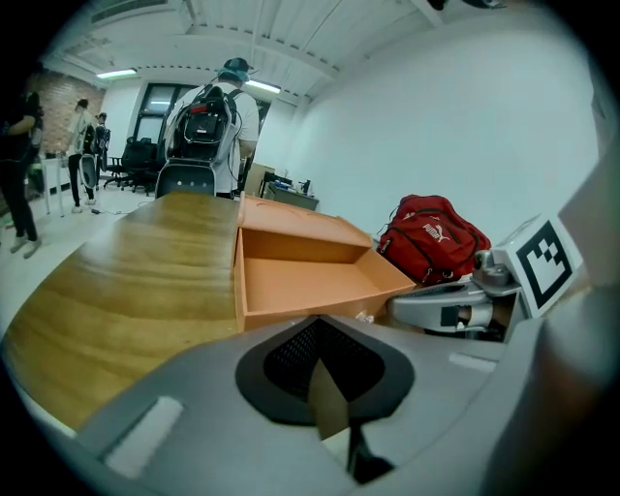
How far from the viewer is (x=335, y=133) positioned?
1397mm

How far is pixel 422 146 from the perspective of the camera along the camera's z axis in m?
0.61

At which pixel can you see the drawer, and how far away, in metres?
(310, 276), 0.216 metres

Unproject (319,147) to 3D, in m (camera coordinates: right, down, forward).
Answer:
(0.079, -1.296, 1.687)

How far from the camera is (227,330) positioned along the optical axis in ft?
0.37

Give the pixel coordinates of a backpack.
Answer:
[214, 127]

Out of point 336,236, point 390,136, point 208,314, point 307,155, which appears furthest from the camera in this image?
point 307,155

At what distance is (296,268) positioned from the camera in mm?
221

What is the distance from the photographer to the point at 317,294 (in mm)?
189

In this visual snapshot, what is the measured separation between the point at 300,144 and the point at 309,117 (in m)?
0.62

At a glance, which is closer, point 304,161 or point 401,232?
point 401,232

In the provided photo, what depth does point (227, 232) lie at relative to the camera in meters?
0.26

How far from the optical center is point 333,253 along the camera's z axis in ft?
0.83

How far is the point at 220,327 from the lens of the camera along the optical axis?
11.1cm

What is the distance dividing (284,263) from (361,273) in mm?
152

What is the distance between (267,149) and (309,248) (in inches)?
146.72

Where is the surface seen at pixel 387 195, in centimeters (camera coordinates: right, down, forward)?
(45.6, -32.1, 81.9)

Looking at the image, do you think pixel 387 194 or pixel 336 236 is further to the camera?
pixel 387 194

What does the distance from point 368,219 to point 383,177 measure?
29.3 centimetres
